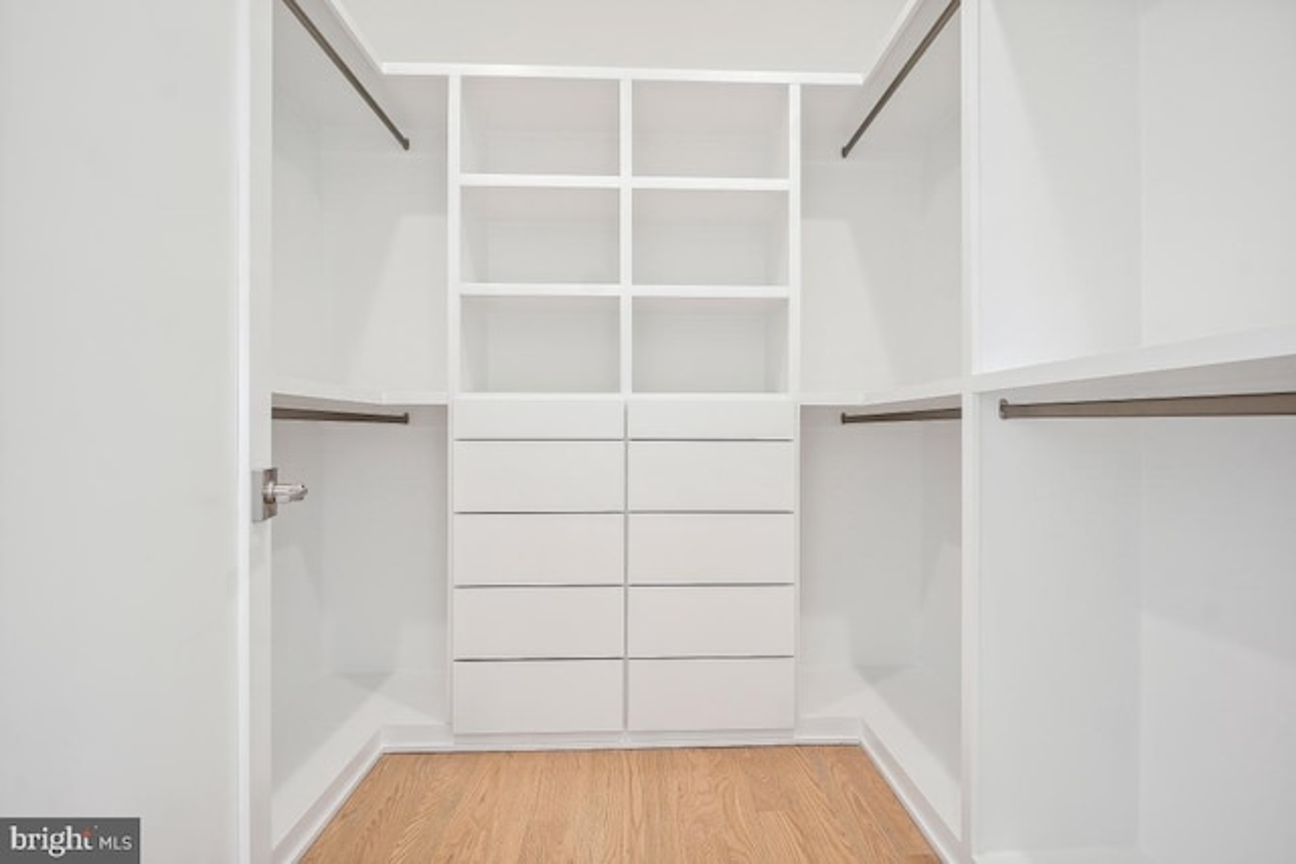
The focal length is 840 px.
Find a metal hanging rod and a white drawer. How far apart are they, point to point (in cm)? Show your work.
Metal hanging rod: pixel (335, 415), depth ≈ 244.8 cm
White drawer: pixel (539, 476), depth ≈ 265.2 cm
Difference across the image ≈ 59.8 cm
Depth difference = 265.2 - 244.8 = 20.4 cm
Total distance = sqrt(difference across the image^2 + depth difference^2) = sqrt(59.8^2 + 20.4^2) = 63.2 cm
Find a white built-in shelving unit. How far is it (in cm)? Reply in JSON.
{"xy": [626, 397], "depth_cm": 268.4}
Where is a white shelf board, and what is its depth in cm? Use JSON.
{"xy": [618, 73], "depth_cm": 270.7}
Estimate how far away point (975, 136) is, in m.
2.026
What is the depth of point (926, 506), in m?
3.240
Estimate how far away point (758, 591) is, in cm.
268.2
